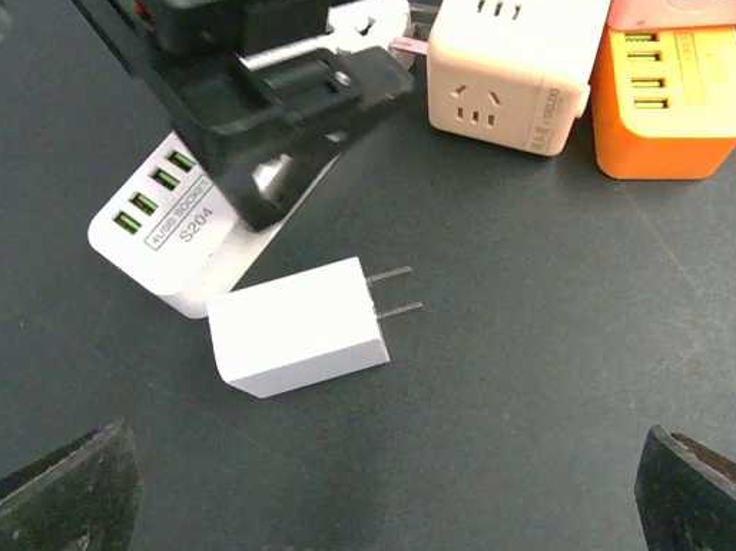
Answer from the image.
1. Suppose a straight sweep across the picture passes the power strip seen at (166, 229) and then the orange cube adapter seen at (673, 109). Does it end on the right or left side?
right
2. Were the orange cube adapter seen at (673, 109) swapped with the plug seen at (510, 55), would the orange cube adapter seen at (673, 109) move toward the right side of the frame?
no
3. Putting the plug seen at (510, 55) and the power strip seen at (166, 229) in a lunchbox without changing their sideways order in the image, on which side does the plug seen at (510, 55) end up: right or left?
right
